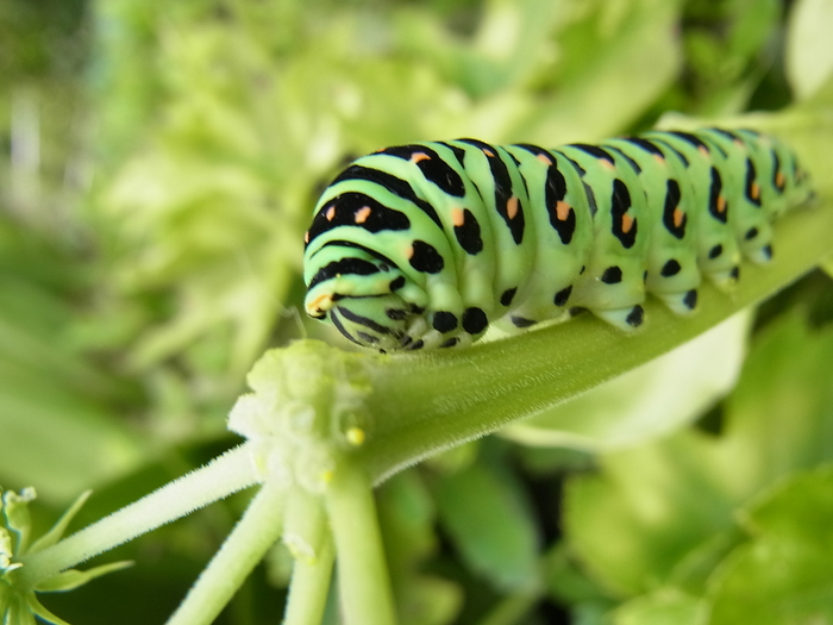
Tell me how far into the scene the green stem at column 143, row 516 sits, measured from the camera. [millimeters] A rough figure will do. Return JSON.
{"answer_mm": 53}
